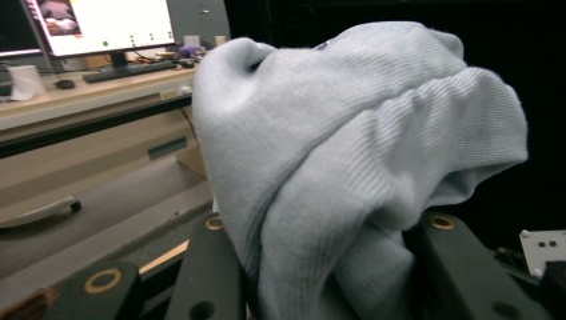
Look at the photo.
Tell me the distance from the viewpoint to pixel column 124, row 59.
Close to 1.53 meters.
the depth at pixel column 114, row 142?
The camera is 1.32 meters from pixel column 114, row 142.
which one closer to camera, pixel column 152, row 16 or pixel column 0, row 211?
It looks like pixel column 0, row 211 is nearer.
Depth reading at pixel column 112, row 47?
That's 1.45 meters.
